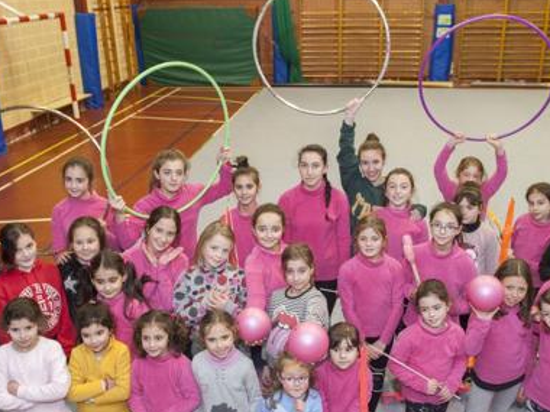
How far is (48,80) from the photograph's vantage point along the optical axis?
12.1 meters

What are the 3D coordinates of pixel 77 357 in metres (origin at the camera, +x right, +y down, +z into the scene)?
(-0.95, 0.73, 3.03)

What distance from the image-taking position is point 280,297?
3342 millimetres

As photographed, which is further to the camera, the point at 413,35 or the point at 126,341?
the point at 413,35

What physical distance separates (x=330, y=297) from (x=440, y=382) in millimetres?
1353

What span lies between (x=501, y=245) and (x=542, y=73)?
11.2 meters

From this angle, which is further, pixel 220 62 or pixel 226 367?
pixel 220 62

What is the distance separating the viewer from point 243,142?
997 centimetres

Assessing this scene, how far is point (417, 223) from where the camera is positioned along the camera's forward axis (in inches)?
155

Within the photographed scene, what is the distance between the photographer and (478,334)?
2.98 m

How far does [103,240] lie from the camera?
11.8 ft

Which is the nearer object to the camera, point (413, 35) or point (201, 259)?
point (201, 259)

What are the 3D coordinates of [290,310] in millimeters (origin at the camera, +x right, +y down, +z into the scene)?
(80, 546, 3273)

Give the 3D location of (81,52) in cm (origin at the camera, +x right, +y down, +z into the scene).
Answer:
(-383, -304, 1280)

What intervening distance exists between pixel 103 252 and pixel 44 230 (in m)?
3.84

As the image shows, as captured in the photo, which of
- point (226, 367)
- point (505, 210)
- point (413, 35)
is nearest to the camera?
point (226, 367)

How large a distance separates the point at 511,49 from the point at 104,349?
1382 centimetres

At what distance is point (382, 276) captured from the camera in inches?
134

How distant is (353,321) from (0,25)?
8.77m

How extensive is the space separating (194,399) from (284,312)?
624mm

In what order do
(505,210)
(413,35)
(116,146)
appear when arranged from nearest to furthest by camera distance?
(505,210), (116,146), (413,35)

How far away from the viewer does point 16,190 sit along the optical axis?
27.1 feet

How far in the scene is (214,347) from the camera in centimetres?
293
